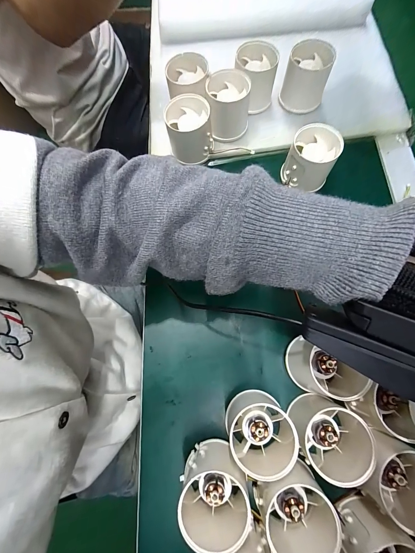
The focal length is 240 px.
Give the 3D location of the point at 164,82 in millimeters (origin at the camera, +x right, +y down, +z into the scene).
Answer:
(-59, -264, 330)

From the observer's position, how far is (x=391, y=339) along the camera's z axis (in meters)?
0.116

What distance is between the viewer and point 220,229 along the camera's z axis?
0.454 ft

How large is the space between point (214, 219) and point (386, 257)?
0.088 m

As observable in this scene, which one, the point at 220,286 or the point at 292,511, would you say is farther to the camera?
the point at 292,511

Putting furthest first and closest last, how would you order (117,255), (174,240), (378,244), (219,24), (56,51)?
(56,51) > (219,24) > (117,255) > (174,240) > (378,244)

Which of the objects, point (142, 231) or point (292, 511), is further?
point (292, 511)

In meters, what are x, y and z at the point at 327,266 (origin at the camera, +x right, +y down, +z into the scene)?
(0.065, -0.005, 0.132)

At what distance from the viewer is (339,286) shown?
0.426ft

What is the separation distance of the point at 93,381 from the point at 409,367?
1.103 ft

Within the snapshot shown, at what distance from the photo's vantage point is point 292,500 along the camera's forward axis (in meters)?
0.190

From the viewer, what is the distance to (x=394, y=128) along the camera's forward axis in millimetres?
310

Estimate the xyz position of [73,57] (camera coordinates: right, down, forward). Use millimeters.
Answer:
(-263, -430, 477)

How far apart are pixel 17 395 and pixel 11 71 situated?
0.606 m

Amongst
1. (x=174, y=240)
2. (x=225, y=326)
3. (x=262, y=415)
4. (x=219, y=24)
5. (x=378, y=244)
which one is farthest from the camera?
(x=219, y=24)

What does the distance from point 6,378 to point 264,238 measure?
189mm

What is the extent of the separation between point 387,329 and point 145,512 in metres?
0.264

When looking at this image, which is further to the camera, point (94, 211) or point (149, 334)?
point (149, 334)

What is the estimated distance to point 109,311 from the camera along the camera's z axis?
0.397 metres

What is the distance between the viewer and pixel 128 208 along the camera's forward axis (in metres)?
0.157

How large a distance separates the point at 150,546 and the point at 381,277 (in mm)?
291

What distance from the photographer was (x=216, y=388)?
0.247m

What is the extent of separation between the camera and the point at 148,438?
239 millimetres
